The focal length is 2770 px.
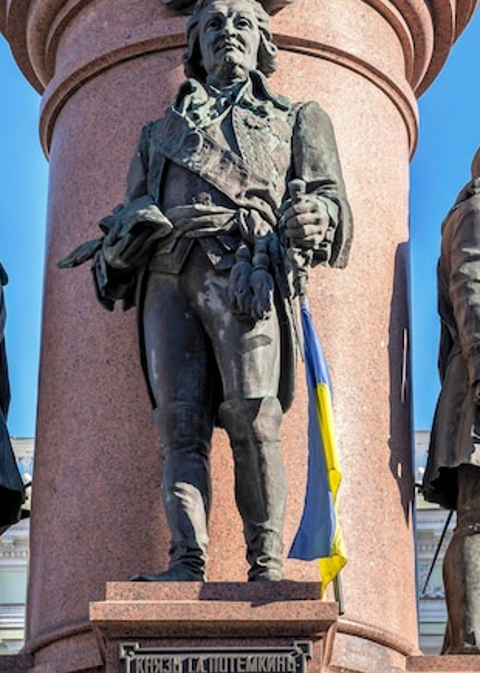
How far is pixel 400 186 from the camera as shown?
1187 centimetres

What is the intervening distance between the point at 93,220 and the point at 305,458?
1425 mm

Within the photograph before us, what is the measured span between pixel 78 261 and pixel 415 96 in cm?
250

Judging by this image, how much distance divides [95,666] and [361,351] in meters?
1.76

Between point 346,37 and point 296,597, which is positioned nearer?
point 296,597

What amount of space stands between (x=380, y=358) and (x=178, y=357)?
4.19ft

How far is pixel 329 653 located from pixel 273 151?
1916mm

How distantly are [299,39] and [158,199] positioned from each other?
140cm

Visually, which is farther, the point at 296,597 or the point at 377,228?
the point at 377,228

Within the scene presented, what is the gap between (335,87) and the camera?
11613 mm

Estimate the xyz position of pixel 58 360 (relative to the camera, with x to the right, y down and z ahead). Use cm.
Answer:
(-75, 10, 1141)

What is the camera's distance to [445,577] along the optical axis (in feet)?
36.9

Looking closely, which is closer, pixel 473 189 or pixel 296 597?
pixel 296 597

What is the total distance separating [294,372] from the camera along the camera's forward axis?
1041 cm

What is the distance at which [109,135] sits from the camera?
1157 cm

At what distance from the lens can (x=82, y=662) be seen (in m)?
10.5

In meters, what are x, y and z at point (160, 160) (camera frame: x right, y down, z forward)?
(-0.30, -0.67, 10.57)

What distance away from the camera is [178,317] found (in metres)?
10.4

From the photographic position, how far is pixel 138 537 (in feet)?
35.2

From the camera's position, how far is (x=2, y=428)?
452 inches

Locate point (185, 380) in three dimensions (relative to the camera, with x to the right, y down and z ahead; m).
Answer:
(-0.21, 0.16, 10.32)
